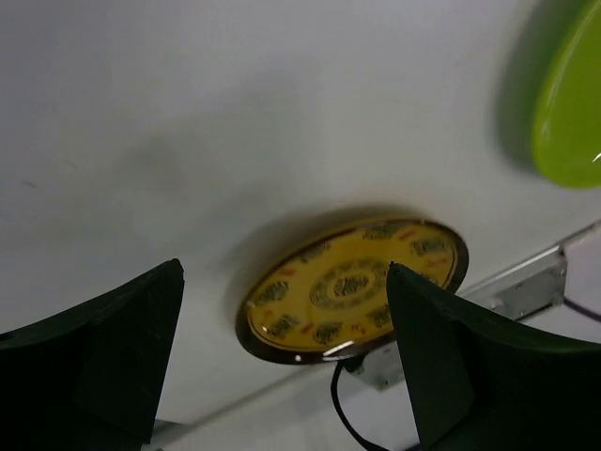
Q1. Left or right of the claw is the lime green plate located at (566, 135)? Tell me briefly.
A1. Right for the lime green plate located at (566, 135).

